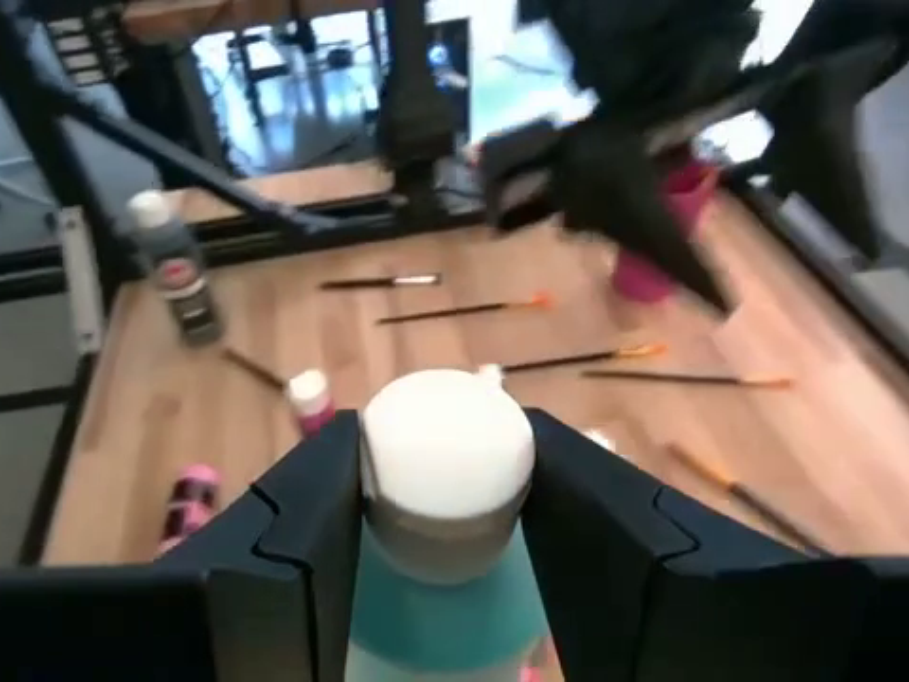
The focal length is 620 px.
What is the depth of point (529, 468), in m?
0.092
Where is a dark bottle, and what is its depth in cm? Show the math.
Position in the image: (165, 243)
Edge pixels: (150, 277), (201, 257)
Apparent size = √((201 - 150)² + (277 - 257)²) = 55 px
True size ≈ 4.9 cm
Depth = focal length · true size / apparent size = 620 · 4.9 / 55 = 55.2 cm
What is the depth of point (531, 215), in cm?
27.1
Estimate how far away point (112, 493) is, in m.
0.514
